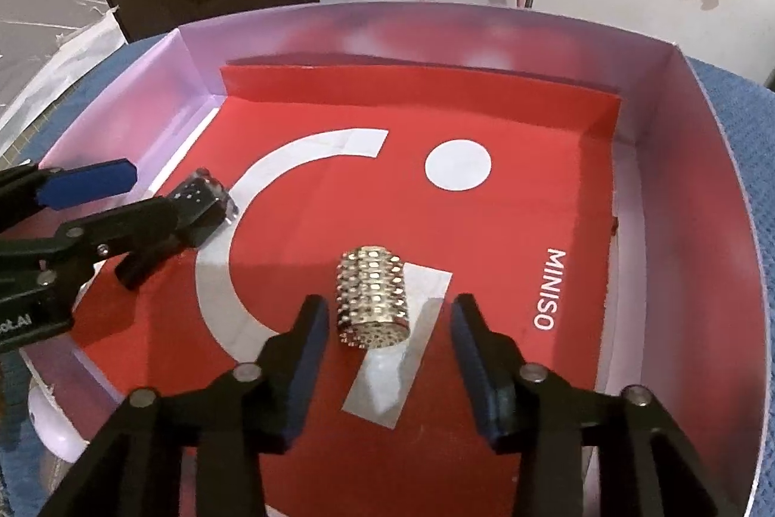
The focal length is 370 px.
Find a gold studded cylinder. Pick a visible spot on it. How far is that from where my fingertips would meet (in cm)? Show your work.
Where the fingertips would meet: pixel (390, 313), depth ≈ 12.9 cm
Gold studded cylinder: pixel (372, 293), depth ≈ 12.6 cm
Ahead = object depth − fingertip depth = 12.6 − 12.9 = -0.3 cm
Right of the fingertips ≈ -0.7 cm
Down from the fingertips ≈ -0.8 cm
Distance = √(ahead² + right² + down²) = √((-0.3)² + (-0.7)² + (-0.8)²) = 1.1 cm
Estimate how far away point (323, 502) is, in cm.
9.7
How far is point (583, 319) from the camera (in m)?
0.121
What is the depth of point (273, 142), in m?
0.213
